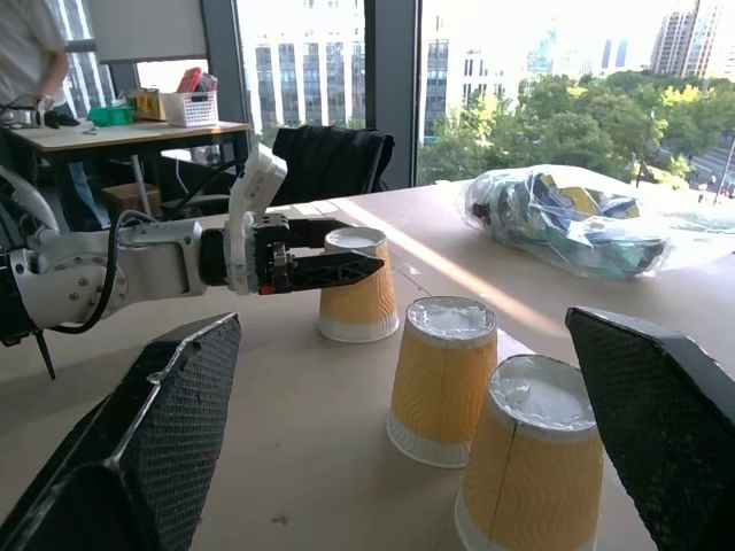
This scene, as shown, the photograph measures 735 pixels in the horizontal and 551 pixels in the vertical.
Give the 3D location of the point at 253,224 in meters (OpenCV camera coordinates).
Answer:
(-0.083, -0.040, 0.353)

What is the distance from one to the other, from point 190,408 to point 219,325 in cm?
2.0

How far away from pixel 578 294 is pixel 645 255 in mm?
93

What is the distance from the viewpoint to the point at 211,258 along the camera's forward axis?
0.352 metres

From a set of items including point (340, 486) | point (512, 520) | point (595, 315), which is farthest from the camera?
point (340, 486)

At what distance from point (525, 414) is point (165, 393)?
0.167 m

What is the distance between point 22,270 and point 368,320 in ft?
0.816

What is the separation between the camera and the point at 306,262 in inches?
13.70

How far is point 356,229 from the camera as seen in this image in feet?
1.311

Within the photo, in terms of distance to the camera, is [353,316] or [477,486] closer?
[477,486]

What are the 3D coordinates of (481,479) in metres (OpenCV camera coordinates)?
(0.056, 0.095, 0.211)

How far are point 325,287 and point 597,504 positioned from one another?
0.229 metres

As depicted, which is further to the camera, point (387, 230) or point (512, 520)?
point (387, 230)

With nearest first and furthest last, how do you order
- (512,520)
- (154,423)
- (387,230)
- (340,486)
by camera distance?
(154,423)
(512,520)
(340,486)
(387,230)

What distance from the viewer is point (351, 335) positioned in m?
0.380

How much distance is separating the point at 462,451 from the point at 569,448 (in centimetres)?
8.9

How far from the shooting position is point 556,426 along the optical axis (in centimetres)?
18.7

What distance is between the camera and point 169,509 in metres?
0.066

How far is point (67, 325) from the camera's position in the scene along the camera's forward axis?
34.5 centimetres

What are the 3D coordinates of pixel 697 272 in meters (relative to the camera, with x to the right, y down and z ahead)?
(0.358, -0.003, 0.478)

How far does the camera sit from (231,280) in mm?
347

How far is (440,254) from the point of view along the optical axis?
22.35 inches
